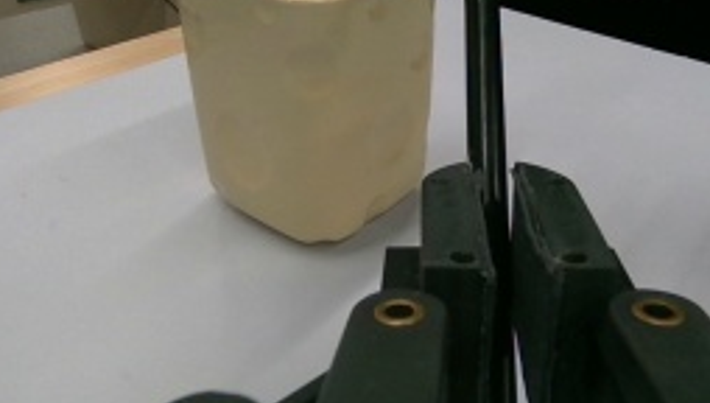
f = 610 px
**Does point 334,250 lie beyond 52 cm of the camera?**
no

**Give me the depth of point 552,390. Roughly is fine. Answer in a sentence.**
From the viewpoint of this photo, point 552,390 is 8 cm away.

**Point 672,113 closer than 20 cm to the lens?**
no

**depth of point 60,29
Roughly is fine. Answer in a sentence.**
The depth of point 60,29 is 209 cm.

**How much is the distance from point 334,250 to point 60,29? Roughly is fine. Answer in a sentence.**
The real-world distance between point 334,250 and point 60,29 is approximately 214 cm.

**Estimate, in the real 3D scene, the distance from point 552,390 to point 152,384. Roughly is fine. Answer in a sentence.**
The Euclidean distance from point 552,390 to point 152,384 measures 17 cm.

